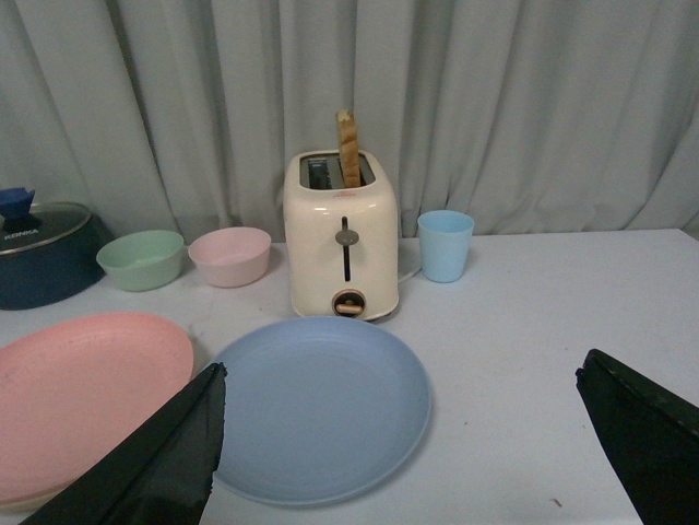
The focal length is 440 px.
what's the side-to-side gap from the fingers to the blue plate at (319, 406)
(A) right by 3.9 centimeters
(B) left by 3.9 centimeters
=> (B) left by 3.9 centimeters
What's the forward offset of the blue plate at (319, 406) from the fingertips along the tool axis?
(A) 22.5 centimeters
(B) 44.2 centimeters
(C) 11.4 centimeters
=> (A) 22.5 centimeters
